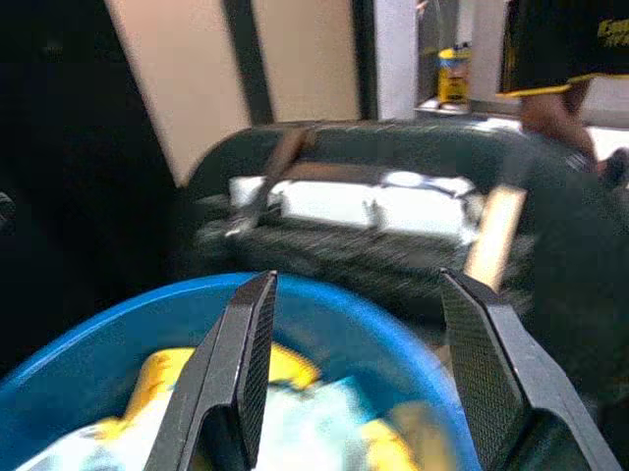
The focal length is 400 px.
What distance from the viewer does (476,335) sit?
0.09 metres

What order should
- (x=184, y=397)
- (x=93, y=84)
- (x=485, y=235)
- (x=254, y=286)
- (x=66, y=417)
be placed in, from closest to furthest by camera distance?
1. (x=184, y=397)
2. (x=254, y=286)
3. (x=485, y=235)
4. (x=66, y=417)
5. (x=93, y=84)

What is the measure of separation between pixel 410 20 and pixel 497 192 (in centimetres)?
99.4

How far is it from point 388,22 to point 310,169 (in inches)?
33.85

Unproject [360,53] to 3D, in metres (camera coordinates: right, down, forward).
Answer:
(0.116, -0.455, 1.018)

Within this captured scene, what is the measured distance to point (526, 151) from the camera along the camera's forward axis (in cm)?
27.7

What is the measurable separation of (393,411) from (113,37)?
39.1 centimetres

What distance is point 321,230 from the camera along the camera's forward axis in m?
0.30

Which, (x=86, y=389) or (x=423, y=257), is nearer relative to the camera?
(x=423, y=257)

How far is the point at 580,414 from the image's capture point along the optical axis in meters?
0.06

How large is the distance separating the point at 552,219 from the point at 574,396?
0.790 ft

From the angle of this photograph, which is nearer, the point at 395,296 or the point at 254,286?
the point at 254,286

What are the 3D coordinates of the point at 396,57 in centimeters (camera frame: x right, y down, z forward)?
(22.2, -47.2, 108.0)

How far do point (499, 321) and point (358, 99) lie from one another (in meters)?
1.05

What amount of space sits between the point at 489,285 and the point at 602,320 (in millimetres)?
114

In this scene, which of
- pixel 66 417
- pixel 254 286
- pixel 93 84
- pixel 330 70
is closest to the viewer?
pixel 254 286

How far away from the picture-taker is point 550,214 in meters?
0.27

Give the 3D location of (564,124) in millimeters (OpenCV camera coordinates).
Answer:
(693, -296, 1099)

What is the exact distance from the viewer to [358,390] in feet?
0.97

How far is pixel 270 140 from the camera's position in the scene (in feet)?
1.22

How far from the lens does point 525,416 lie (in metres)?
0.07

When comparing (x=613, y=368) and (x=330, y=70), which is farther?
(x=330, y=70)

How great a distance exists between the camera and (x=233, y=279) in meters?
0.31
